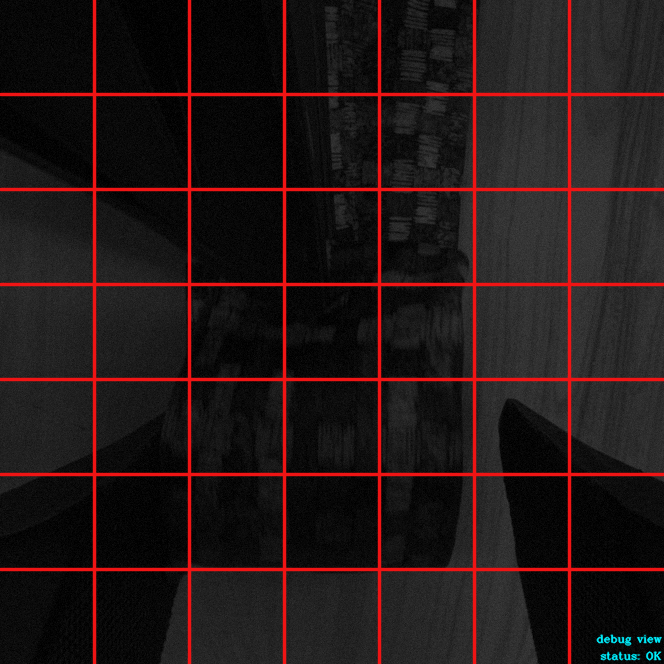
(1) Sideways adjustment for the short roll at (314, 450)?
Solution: left 0.7 centimetres
